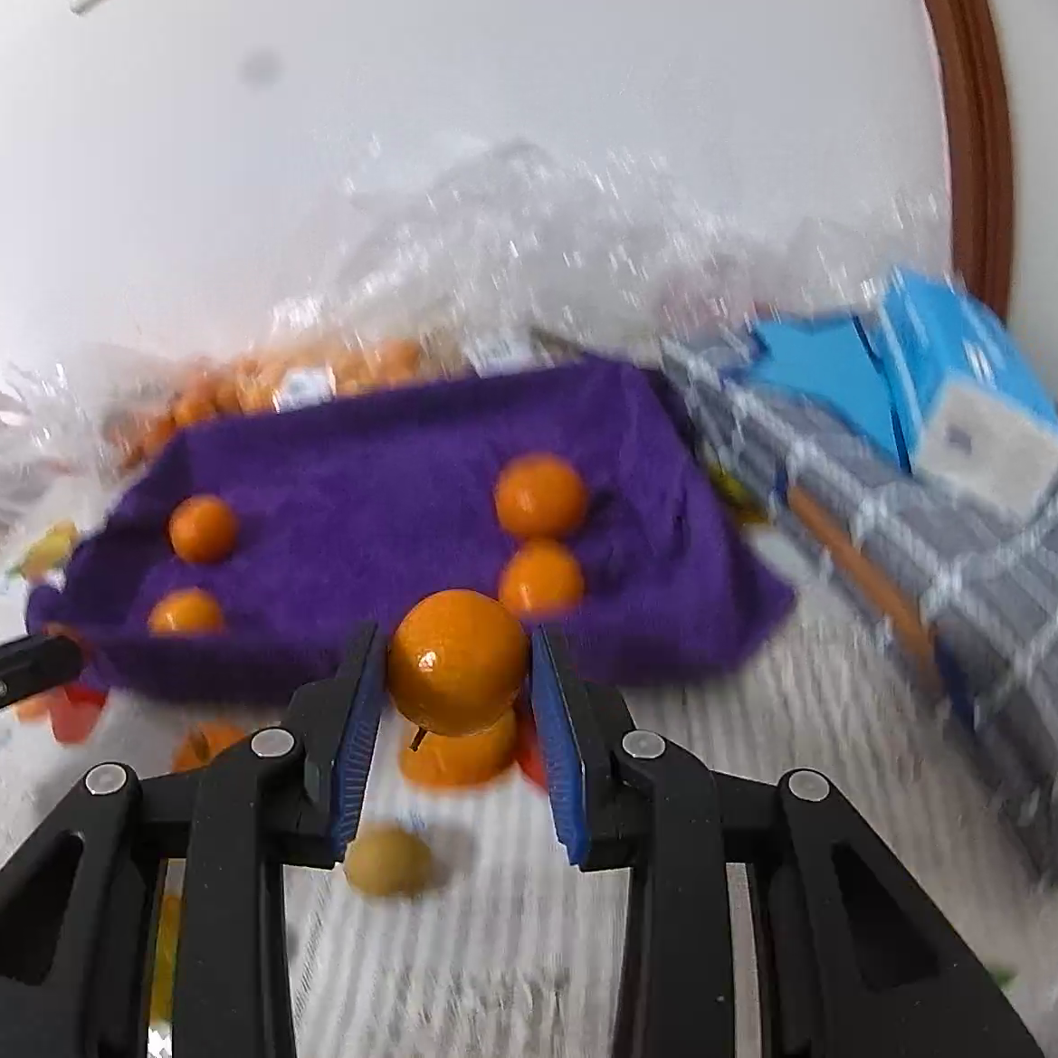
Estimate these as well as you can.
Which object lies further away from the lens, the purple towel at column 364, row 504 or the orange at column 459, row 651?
The purple towel.
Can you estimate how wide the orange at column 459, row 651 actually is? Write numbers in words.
Three centimetres.
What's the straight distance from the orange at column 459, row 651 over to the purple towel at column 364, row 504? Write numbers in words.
Twenty-two centimetres.
